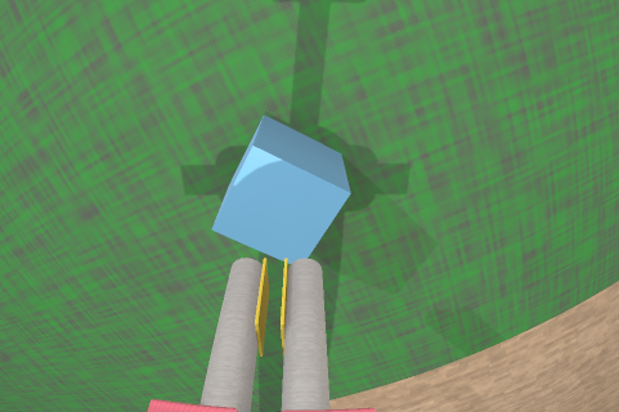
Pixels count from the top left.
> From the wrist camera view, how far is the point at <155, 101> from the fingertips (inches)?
5
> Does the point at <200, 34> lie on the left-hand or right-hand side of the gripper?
left
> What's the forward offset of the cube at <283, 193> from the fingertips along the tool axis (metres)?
0.04
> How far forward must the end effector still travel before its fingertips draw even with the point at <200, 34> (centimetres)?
9
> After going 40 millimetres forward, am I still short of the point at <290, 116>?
yep
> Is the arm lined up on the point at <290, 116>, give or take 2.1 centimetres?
nope
